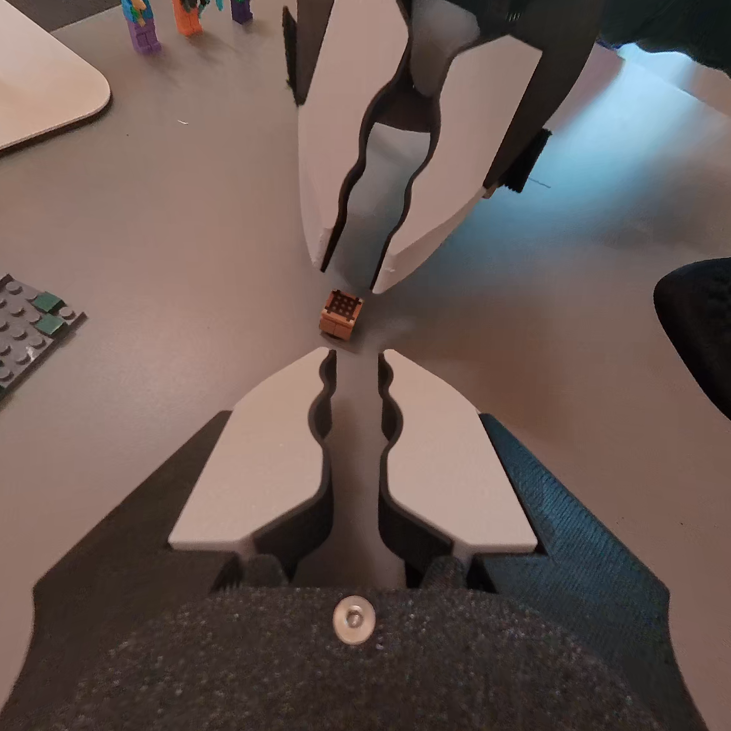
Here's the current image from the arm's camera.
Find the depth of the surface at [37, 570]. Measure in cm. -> 11.3cm from the camera.
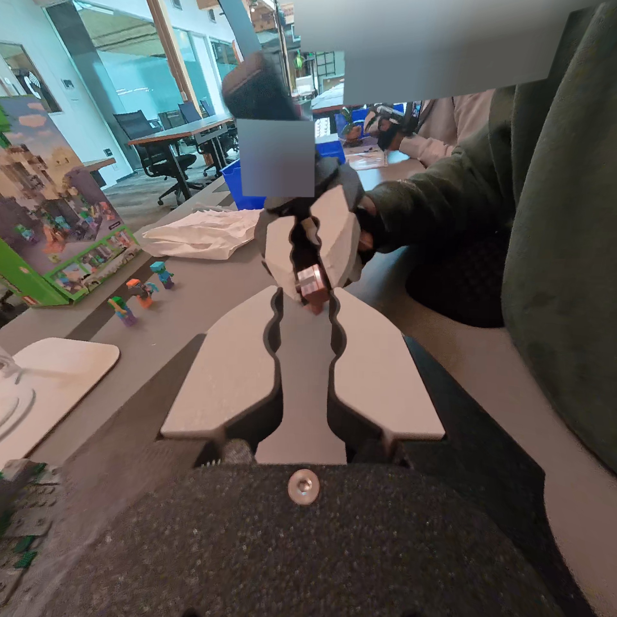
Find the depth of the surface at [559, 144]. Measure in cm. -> 18.8cm from the camera.
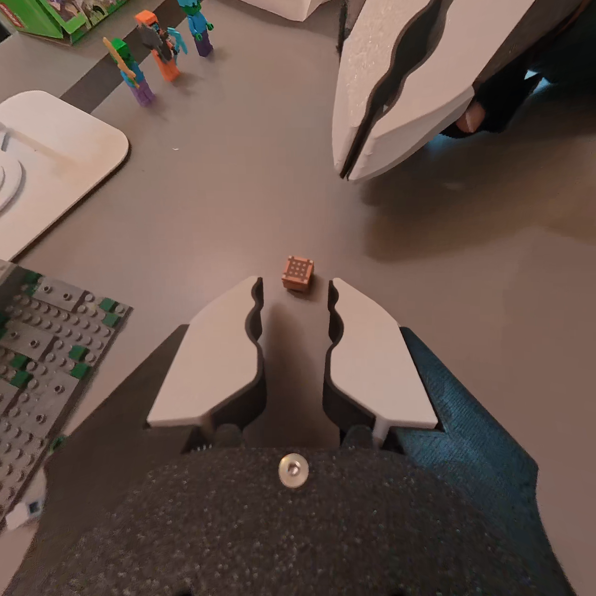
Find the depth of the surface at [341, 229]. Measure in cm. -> 17.6cm from the camera.
